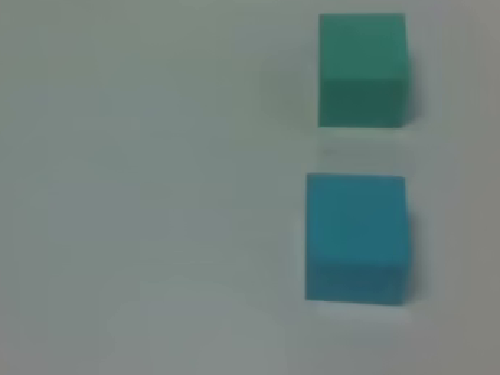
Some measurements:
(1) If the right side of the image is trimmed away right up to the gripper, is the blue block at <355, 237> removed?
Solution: Yes.
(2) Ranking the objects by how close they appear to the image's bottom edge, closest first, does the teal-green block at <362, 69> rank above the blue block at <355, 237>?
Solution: No.
